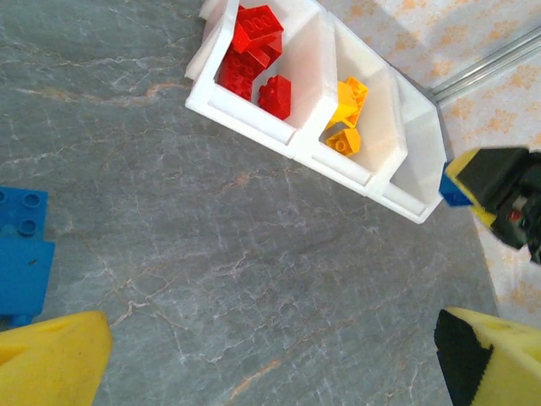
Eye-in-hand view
How should I move — left/right, up/down — so the gripper aims at the red lego located at column 275, row 95?

Right 0.4 centimetres, then up 2.3 centimetres

How far must the arm move sideways so the gripper is aligned with the yellow-orange lego located at column 344, row 141?

Right 9.0 centimetres

What is the fingertip distance to the blue block located at column 23, row 207?

Approximately 17.4 centimetres

The yellow-orange lego located at column 344, row 141: still ahead of the fingertips after they advance 82 centimetres in the direction they face? True or false?

False

